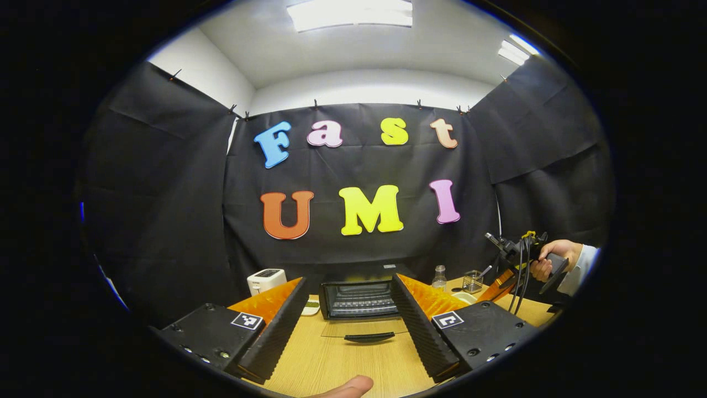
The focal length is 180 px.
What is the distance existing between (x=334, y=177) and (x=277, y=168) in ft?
1.21

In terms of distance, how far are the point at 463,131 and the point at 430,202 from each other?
752 mm

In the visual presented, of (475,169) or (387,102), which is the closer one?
(475,169)

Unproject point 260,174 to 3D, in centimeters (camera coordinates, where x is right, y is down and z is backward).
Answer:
(-55.9, -19.3, -97.7)

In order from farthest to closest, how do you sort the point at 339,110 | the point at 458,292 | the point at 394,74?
the point at 394,74 → the point at 339,110 → the point at 458,292

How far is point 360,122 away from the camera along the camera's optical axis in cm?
109.1

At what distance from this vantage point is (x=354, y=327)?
45.3 cm

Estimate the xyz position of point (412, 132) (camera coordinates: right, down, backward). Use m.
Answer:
(0.427, -0.551, -1.092)

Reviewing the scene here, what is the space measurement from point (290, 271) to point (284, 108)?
1.29 meters

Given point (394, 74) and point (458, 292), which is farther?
point (394, 74)

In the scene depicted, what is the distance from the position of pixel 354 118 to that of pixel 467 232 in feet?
3.75

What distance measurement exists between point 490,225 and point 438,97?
133.9 cm

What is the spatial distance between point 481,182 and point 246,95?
247.8 cm

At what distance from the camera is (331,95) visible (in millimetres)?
1262

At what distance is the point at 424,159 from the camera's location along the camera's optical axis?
1.03m

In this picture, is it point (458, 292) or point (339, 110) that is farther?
point (339, 110)

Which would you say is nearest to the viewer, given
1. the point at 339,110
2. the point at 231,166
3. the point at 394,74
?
the point at 231,166

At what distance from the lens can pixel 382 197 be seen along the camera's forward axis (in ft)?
3.27

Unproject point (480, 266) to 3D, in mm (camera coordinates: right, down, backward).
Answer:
(870, 493, -884)

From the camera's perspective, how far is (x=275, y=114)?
1050mm

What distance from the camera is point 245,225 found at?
88.0 cm

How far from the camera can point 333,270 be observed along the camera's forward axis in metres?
0.88

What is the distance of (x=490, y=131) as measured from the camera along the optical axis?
34.98 inches
